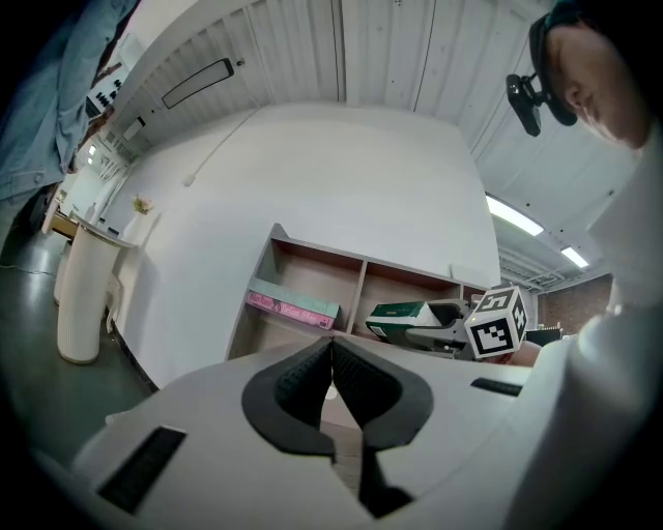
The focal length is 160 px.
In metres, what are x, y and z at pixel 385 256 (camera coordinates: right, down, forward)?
(0.210, -0.026, 0.577)

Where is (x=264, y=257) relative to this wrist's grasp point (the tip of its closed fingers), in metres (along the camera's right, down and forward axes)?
(-0.214, -0.071, 0.357)

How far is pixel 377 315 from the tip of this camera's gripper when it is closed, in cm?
29.7

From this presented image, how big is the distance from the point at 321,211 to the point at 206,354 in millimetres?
785

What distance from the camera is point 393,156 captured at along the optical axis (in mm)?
767

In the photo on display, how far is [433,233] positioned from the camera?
0.60m

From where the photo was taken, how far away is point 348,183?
2.320 ft

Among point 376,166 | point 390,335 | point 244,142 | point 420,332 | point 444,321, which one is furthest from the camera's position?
point 244,142

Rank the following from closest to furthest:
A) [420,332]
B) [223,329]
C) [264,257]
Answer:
[420,332]
[264,257]
[223,329]

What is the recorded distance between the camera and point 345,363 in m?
0.09

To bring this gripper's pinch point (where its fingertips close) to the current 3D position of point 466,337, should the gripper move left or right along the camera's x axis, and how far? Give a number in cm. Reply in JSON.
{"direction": "right", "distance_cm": 19.2}

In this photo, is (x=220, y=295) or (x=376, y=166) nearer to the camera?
(x=220, y=295)

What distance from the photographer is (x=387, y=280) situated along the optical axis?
537 millimetres

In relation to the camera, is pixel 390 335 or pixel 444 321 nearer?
pixel 444 321

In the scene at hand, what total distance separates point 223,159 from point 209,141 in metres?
0.60

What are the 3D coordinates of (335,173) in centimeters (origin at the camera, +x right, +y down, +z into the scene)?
(2.3, -45.9, 73.7)

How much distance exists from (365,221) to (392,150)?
57.2 cm

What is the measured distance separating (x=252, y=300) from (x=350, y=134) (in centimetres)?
112.9

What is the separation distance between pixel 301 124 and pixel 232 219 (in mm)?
928

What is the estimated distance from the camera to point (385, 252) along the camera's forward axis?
1.910ft

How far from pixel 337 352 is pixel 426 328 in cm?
22.0

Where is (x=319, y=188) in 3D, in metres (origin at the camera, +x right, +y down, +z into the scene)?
(-0.053, -0.355, 0.707)

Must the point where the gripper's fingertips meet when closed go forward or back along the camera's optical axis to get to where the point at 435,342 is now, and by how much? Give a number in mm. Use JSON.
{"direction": "forward", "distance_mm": 105}

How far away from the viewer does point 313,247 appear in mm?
463

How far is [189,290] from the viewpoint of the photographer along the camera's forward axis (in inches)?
22.97

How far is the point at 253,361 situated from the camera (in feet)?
0.23

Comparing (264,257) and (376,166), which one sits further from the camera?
(376,166)
